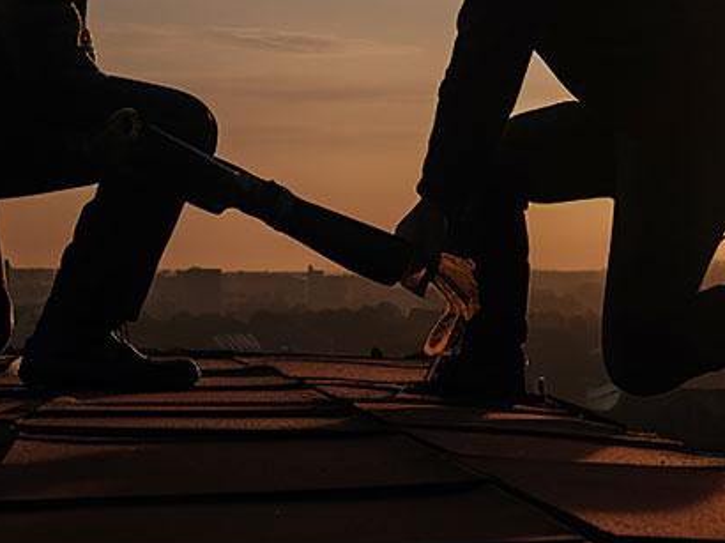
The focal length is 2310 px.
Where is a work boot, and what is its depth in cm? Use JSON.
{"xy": [99, 363], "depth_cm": 385.5}
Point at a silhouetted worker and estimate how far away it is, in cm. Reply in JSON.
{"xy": [621, 121], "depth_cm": 382.1}
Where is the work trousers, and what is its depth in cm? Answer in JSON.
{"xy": [13, 156], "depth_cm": 395.2}
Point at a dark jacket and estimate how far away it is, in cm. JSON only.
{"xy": [591, 7], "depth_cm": 375.9}
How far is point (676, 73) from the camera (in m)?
3.739
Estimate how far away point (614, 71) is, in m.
3.778
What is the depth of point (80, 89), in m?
3.814
